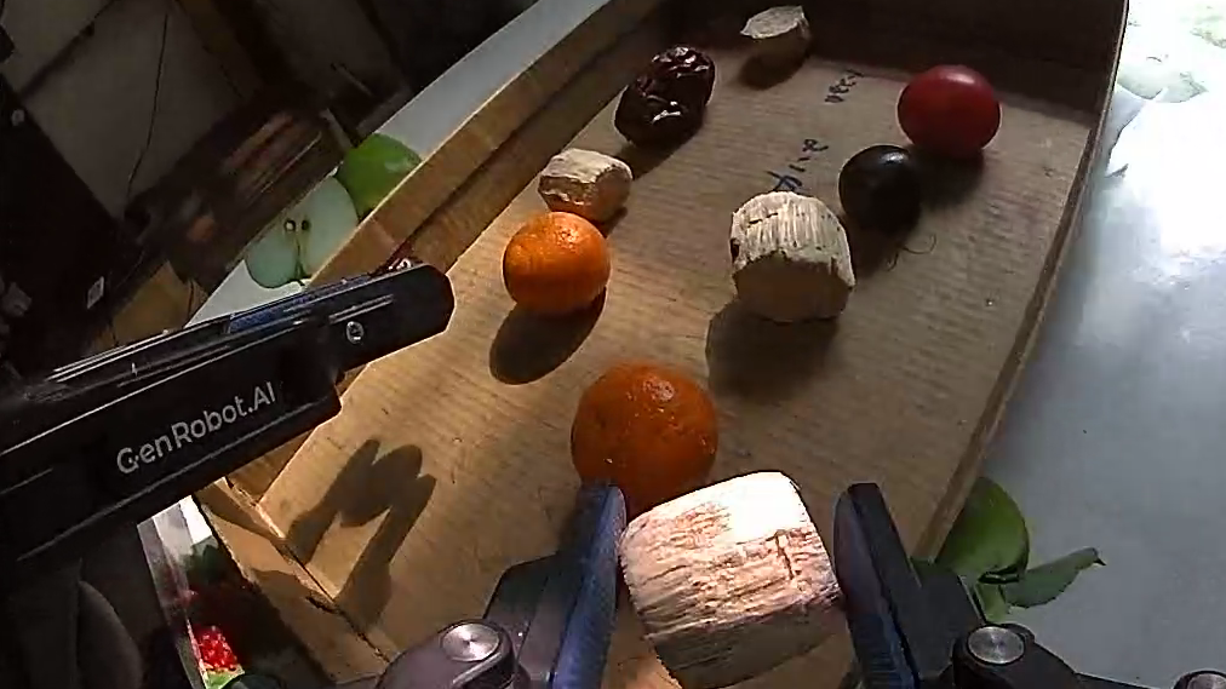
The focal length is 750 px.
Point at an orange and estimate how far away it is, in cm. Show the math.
Pixel: (643, 424)
Edge pixels: (574, 418), (713, 461)
Apparent size = √((713 - 574)² + (461 - 418)²) = 145 px
Actual size ≈ 3.3 cm
Distance = focal length · actual size / apparent size = 750 · 3.3 / 145 = 17.1 cm
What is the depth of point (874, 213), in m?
0.206
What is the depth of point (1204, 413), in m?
0.154
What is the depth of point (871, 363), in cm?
18.6
